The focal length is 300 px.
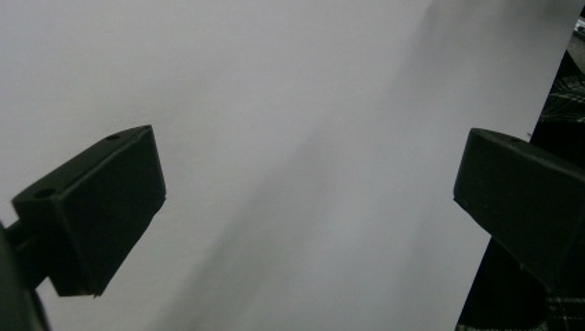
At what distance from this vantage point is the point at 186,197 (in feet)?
0.506

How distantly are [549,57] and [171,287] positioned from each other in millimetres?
308

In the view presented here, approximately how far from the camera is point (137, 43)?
18.7cm

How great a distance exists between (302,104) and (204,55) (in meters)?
0.070

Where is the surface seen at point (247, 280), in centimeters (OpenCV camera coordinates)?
(-2.1, 5.6, 14.3)

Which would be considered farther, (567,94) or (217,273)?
(567,94)

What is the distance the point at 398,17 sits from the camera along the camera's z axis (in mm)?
227

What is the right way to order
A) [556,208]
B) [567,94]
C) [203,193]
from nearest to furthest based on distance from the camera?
[556,208]
[203,193]
[567,94]

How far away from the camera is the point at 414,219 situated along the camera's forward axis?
0.167 meters

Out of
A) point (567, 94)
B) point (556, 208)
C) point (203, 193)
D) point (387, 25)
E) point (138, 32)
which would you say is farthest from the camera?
point (567, 94)

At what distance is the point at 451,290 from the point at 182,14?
23.4cm

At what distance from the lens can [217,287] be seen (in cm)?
14.0

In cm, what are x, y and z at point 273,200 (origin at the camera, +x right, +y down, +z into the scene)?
(-0.9, 1.9, 16.0)

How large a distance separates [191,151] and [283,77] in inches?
2.93

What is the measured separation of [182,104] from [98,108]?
0.045m

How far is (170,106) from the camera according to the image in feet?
0.566

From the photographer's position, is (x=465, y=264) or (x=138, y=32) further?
(x=138, y=32)

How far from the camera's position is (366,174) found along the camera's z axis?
6.85 inches

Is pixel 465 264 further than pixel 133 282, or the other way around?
pixel 465 264

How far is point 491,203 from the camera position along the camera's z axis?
6.9 cm

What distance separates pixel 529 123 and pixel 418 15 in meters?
0.112

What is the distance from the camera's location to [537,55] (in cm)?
23.0

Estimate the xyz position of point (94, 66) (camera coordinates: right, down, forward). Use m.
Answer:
(-0.117, -0.058, 0.176)
